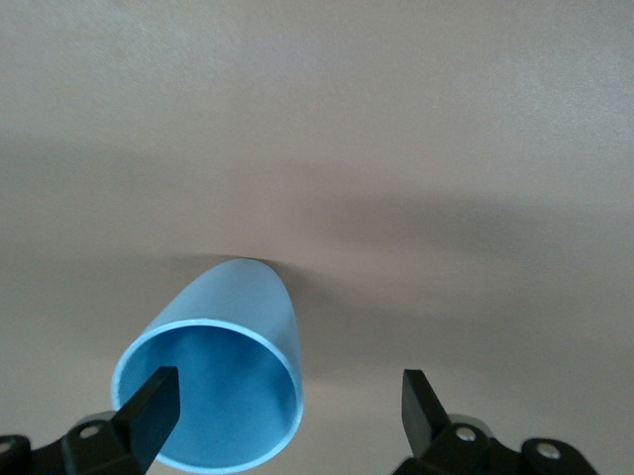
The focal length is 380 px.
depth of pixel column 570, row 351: 26.9 centimeters
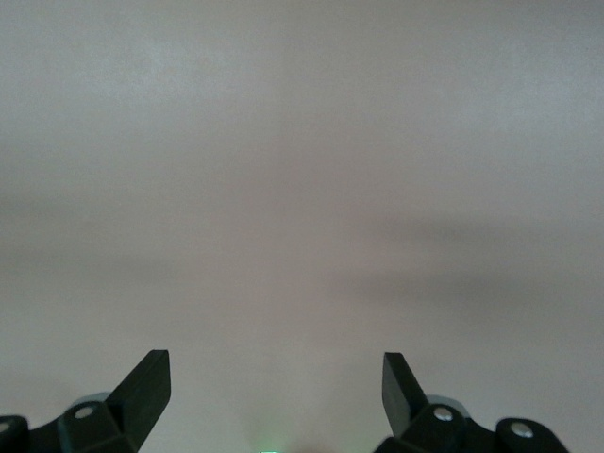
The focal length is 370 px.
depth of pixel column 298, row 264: 53.8 centimeters
